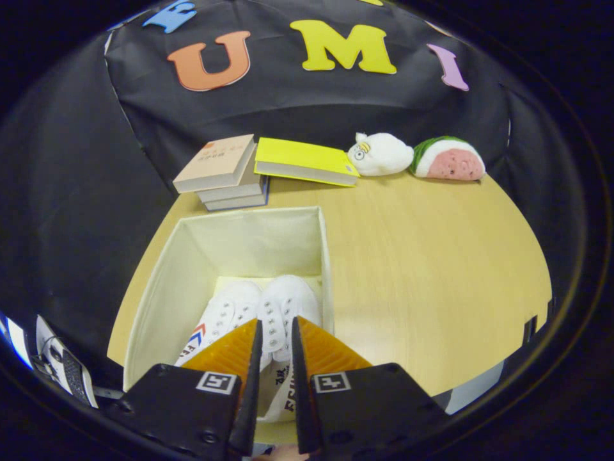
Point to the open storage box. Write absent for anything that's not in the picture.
(171, 288)
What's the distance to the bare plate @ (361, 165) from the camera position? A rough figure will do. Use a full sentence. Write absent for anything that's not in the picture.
absent
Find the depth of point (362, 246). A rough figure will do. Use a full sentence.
The distance between the lens and point (362, 246) is 40 cm.
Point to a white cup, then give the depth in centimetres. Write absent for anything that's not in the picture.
absent
